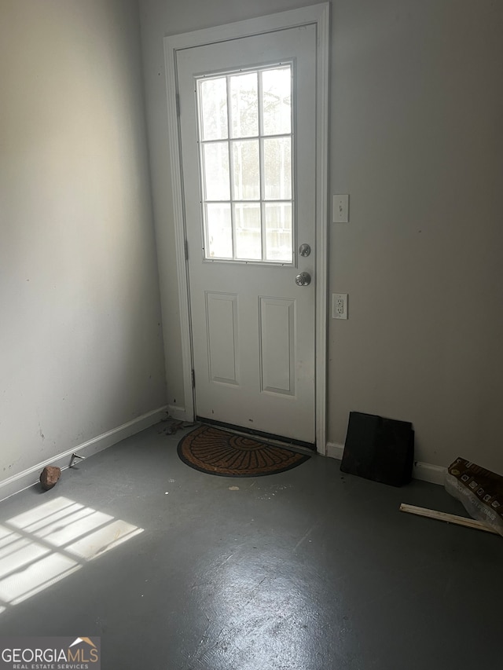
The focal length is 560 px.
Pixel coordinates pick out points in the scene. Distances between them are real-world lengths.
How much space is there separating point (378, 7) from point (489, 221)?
1.04 meters

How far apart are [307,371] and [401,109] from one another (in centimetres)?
134

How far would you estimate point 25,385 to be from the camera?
2.73 m

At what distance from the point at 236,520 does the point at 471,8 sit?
7.56ft

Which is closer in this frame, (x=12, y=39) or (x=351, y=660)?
(x=351, y=660)

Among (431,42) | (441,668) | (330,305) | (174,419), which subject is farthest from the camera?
(174,419)

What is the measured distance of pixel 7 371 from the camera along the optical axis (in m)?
2.63

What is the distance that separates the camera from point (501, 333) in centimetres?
240

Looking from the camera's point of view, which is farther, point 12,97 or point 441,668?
point 12,97

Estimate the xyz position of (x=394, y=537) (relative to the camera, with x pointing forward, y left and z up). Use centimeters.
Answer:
(229, -58, -82)

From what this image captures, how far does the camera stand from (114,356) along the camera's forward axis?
3.20m

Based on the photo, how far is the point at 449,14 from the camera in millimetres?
2264

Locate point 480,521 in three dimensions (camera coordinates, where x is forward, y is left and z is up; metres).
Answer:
(2.34, -0.95, -0.78)

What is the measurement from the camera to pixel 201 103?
2984 millimetres

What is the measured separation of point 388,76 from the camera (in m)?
2.45

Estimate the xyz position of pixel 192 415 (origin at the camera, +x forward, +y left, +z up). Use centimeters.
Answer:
(349, 37, -50)

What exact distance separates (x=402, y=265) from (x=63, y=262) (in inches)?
65.4

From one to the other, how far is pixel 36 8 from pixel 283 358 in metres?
2.05

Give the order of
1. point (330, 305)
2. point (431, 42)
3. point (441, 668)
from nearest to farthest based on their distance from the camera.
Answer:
point (441, 668)
point (431, 42)
point (330, 305)

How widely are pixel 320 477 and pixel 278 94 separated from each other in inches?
74.4

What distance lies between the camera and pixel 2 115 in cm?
248

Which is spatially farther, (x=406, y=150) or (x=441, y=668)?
(x=406, y=150)

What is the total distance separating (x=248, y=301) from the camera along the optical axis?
3094 mm
